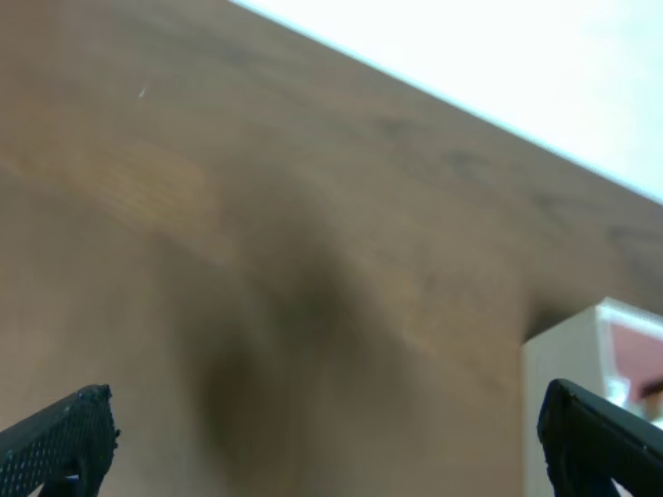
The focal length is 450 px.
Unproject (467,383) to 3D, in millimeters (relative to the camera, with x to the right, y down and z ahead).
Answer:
(111, 111, 371)

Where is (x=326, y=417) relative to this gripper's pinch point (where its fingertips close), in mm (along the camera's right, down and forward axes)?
(0, 88, 228)

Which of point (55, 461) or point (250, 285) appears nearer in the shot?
point (55, 461)

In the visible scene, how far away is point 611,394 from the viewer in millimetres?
292

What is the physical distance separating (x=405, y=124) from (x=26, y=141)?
0.383 meters

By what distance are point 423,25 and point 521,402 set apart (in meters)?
0.415

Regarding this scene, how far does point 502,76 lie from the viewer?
21.07 inches

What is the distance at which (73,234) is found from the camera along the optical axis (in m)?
0.342

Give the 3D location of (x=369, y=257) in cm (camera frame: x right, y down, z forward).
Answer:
(3.4, 0.8, 41.0)

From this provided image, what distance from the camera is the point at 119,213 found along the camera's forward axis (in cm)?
36.3

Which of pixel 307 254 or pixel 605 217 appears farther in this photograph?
pixel 605 217

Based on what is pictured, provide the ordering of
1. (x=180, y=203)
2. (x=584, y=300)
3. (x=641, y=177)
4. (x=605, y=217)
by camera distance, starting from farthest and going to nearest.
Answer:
(x=641, y=177)
(x=605, y=217)
(x=584, y=300)
(x=180, y=203)

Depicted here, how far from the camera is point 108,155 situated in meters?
0.389

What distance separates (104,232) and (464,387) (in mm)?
316

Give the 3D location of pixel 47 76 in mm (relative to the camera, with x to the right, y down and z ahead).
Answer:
(-271, -164, 416)

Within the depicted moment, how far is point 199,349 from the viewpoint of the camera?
324 mm

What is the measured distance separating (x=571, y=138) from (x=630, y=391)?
31.2 cm

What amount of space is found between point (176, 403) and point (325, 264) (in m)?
0.164

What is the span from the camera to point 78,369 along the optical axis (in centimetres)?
29.4

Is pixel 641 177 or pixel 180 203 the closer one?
pixel 180 203

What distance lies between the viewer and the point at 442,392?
1.180ft

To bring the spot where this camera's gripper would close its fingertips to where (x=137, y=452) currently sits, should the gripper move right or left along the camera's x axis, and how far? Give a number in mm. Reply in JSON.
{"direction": "left", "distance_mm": 120}

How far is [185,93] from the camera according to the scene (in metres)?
0.455

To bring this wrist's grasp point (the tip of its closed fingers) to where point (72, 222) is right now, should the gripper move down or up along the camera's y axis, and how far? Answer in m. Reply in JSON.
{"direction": "up", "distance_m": 0.054}

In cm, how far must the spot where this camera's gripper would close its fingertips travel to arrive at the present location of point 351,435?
24.9

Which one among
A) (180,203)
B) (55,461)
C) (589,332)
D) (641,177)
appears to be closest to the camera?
(55,461)

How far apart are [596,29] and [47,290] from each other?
1.852ft
